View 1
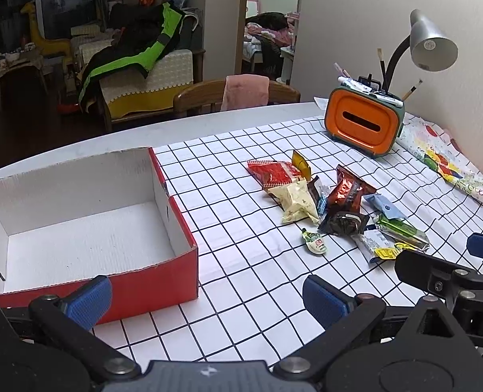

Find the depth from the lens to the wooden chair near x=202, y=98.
Approx. 35.6 inches
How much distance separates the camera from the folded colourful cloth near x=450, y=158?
Approx. 29.1 inches
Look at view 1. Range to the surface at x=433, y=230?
Approx. 20.1 inches
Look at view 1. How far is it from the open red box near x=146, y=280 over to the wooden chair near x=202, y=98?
Approx. 29.0 inches
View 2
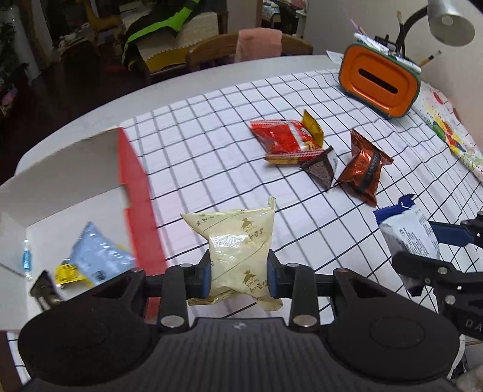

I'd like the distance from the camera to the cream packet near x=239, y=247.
Approx. 5.2 inches
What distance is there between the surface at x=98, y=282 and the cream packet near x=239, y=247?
Approx. 7.2 inches
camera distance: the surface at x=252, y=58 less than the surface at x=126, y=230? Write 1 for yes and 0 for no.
0
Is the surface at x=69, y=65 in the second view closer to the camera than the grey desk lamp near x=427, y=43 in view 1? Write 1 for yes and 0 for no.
0
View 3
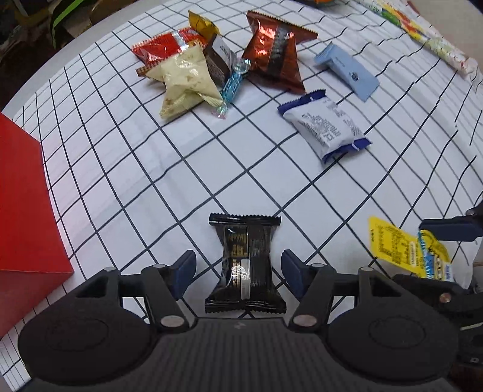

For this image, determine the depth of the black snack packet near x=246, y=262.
Approx. 6.0 inches
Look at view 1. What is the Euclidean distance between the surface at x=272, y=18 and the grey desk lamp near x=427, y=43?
Approx. 134.0 inches
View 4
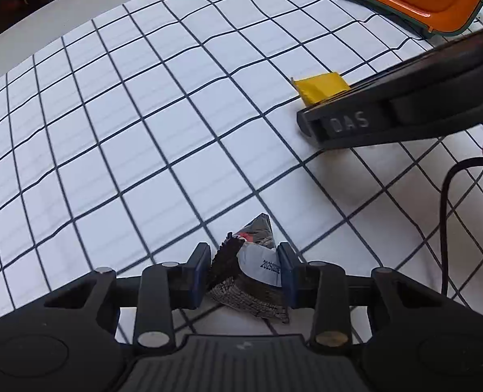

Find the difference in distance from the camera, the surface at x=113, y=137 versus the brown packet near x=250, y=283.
Approx. 2.8 inches
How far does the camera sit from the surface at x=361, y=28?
Approx. 9.9 inches
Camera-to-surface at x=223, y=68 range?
Approx. 9.0 inches
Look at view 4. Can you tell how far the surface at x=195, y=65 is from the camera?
Approx. 9.0 inches
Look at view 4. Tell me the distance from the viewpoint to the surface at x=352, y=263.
Approx. 6.8 inches
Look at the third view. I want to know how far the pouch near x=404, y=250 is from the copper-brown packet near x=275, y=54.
Approx. 8.2 inches
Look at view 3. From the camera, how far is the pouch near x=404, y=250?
Approx. 4.2 inches
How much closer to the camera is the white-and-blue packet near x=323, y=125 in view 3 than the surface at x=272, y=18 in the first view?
126.1 inches
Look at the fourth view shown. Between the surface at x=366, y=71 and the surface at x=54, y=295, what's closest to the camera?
The surface at x=54, y=295
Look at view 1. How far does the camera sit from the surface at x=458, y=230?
Approx. 20.8 inches
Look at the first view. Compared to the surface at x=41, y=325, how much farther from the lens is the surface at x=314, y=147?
Approx. 24.5 inches
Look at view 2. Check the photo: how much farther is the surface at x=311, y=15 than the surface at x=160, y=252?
Approx. 22.6 inches
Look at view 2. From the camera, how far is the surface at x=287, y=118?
Approx. 15.8 inches
